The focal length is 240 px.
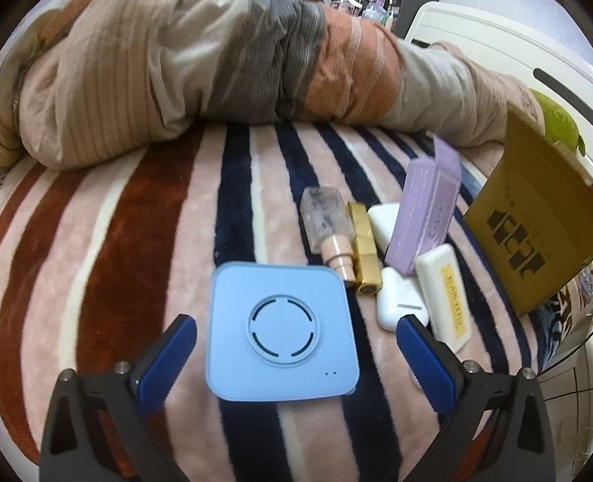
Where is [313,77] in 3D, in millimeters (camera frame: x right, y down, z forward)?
(25, -234, 279)

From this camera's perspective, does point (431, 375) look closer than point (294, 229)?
Yes

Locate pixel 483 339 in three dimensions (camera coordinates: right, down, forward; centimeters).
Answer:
(17.5, 9.1, 15.6)

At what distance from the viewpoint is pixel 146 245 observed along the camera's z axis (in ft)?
0.539

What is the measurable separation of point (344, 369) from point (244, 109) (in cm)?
31.2

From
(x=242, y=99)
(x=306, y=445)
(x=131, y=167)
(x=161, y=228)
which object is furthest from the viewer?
(x=242, y=99)

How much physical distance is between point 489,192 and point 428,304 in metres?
0.179

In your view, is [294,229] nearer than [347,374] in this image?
No

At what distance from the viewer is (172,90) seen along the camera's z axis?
0.181 meters

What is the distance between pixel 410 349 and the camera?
89 millimetres

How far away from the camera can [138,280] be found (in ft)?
0.475

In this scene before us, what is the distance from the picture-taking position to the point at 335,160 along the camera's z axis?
29.0 centimetres

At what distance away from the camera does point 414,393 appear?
5.02 inches

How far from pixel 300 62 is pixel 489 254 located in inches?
13.83

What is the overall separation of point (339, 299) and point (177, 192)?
0.585 ft

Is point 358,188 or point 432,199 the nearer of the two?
point 432,199

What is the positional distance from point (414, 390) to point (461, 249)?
0.568 feet

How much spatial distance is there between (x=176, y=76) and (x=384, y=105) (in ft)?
0.993

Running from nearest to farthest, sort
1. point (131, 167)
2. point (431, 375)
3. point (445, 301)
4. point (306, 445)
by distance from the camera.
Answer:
1. point (431, 375)
2. point (306, 445)
3. point (445, 301)
4. point (131, 167)

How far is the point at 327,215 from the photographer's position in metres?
0.193

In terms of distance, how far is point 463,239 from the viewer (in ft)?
0.779

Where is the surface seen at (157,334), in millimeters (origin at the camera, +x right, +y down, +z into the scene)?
(-90, 60, 126)

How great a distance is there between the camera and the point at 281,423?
0.358 feet
